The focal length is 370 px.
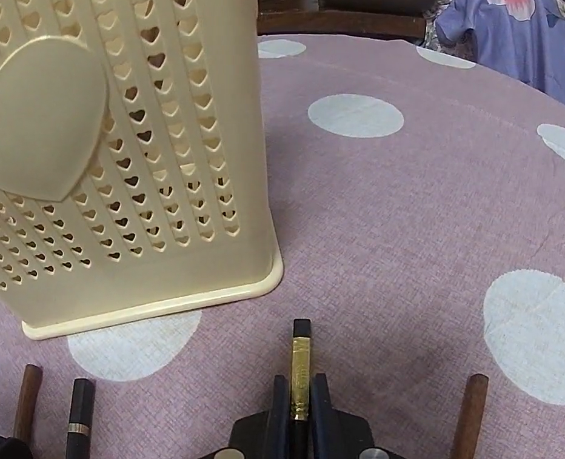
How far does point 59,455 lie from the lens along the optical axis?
106mm

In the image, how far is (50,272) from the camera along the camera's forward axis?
0.124 meters

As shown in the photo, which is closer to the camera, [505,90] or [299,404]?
[299,404]

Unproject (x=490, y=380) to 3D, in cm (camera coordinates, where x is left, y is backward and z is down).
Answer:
(-7.9, -11.7, 5.4)

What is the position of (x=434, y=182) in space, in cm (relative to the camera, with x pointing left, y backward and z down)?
(-8.5, -20.0, -2.9)

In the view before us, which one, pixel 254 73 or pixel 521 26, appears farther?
pixel 521 26

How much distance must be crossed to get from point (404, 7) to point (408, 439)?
622 millimetres

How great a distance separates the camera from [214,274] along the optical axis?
5.62 inches

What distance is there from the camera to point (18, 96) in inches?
2.91

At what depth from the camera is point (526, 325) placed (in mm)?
131

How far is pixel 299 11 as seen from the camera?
545 millimetres

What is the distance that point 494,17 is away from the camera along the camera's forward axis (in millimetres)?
470

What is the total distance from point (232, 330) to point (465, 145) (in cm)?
19.4

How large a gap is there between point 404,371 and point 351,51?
34.8cm

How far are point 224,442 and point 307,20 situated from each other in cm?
61.2

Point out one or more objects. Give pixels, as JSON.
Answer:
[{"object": "broad gold band", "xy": [299, 361]}]

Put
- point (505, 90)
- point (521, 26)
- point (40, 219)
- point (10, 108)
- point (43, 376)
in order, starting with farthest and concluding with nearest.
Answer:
point (521, 26), point (505, 90), point (43, 376), point (40, 219), point (10, 108)

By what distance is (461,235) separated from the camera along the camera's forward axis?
0.557 ft
